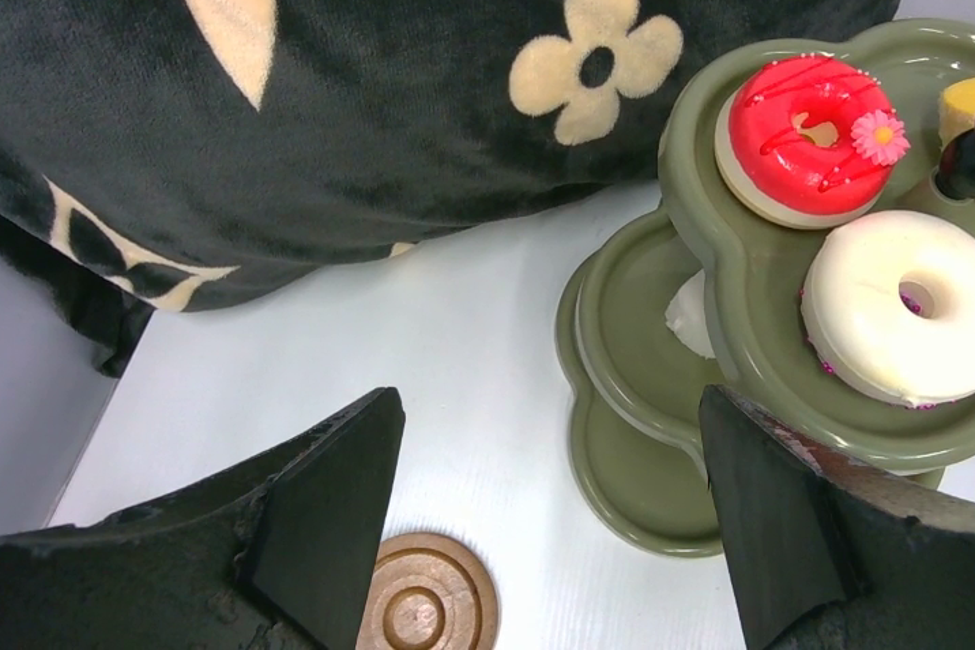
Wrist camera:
Input: What forward distance along the gripper's pointing direction separates the fingertips from the white donut at column 919, row 360?
Output: 0.028 meters
Input: What forward distance along the gripper's pointing direction separates the fingertips from the red donut at column 806, row 180?
Output: 0.088 meters
Input: left/right distance from the fingertips to the white donut at column 919, row 360
Output: 0.117 meters right
Input: Give the lateral move that would center the gripper on the red donut at column 806, row 180.
Output: 0.089 meters right
